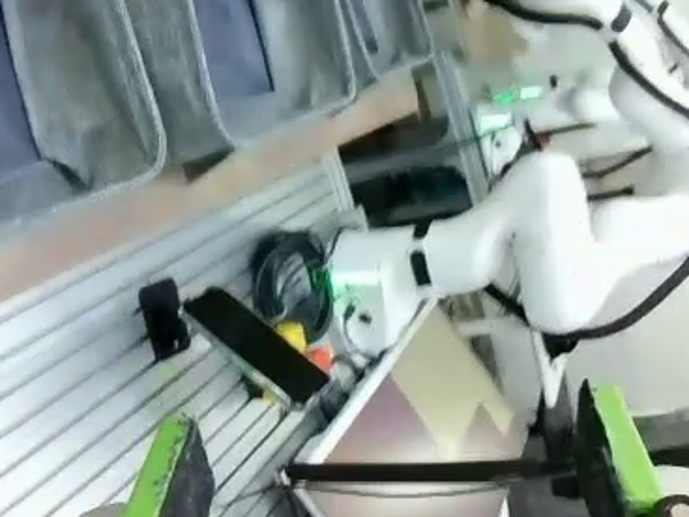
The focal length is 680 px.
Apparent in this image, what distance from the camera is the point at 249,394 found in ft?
2.76

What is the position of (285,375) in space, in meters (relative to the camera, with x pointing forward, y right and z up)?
(0.661, -0.057, -0.116)

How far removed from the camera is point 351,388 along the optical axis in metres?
1.05

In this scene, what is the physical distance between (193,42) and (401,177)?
2015 mm

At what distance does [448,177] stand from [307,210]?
1.41 meters

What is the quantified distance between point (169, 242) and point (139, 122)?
34.0 centimetres

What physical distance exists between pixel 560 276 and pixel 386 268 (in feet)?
0.83

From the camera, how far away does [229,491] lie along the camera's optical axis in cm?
77.7

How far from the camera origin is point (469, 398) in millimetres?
1218

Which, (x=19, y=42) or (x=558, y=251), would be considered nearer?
(x=19, y=42)

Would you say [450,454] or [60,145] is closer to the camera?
[60,145]

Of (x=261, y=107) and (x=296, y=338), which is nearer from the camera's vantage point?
(x=261, y=107)

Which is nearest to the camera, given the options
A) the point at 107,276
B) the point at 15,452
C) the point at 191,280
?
the point at 15,452

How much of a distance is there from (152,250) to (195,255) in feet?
0.24

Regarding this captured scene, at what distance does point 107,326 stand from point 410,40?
0.64 metres

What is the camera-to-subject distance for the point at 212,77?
0.62m

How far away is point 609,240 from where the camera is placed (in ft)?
2.94

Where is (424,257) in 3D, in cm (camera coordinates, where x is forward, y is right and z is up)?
(97.5, 11.5, 0.1)

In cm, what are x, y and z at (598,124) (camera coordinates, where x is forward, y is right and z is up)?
(185.7, 74.3, 38.0)

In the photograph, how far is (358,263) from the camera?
3.314 ft

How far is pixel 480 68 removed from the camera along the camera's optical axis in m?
2.10

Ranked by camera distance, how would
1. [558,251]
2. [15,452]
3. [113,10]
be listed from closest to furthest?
[113,10] < [15,452] < [558,251]

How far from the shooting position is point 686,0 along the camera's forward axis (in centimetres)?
259.2
